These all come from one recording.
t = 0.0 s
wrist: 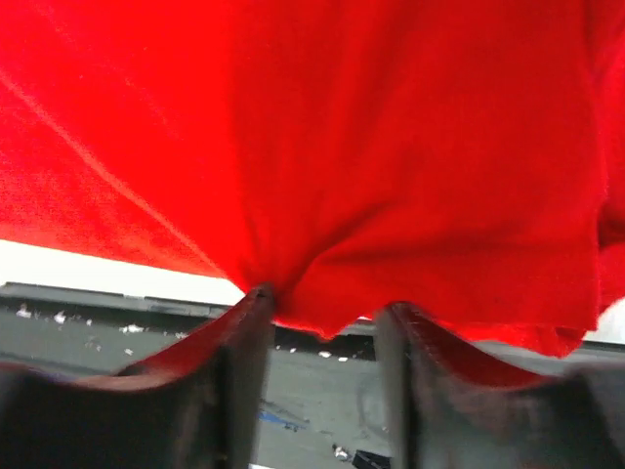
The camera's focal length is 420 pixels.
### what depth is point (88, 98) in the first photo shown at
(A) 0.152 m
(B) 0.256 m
A

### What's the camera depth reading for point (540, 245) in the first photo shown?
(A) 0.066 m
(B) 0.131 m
B

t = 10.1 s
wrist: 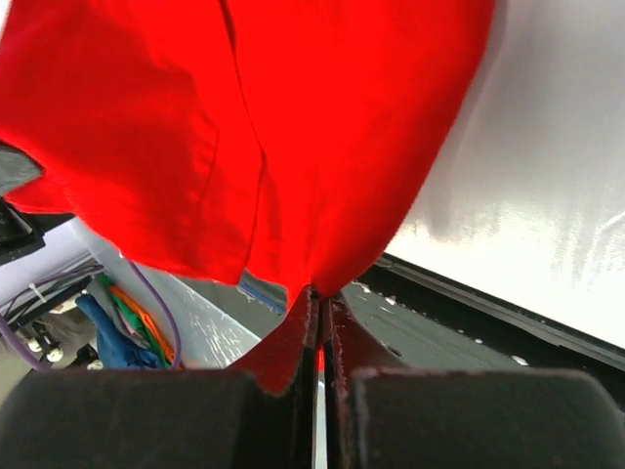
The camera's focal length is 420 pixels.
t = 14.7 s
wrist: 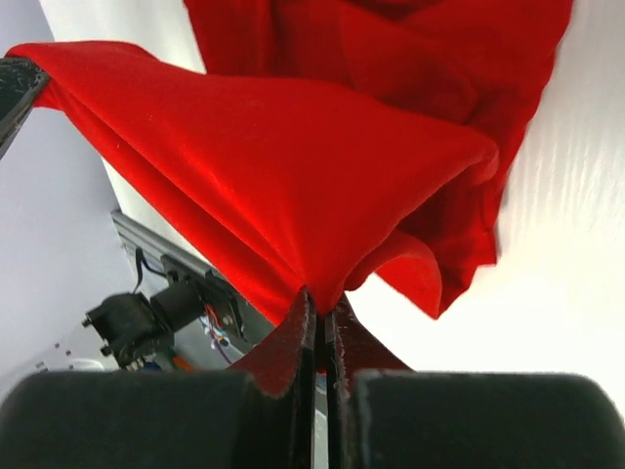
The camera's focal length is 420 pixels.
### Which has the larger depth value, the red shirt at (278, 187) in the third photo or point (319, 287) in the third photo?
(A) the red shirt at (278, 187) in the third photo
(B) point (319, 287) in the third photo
A

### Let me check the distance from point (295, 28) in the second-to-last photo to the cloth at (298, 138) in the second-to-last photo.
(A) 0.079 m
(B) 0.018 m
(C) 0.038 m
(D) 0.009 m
C

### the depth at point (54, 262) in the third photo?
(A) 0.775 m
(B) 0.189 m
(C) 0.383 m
A

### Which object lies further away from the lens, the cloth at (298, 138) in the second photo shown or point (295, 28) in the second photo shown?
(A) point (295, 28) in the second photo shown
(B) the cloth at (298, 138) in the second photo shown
B

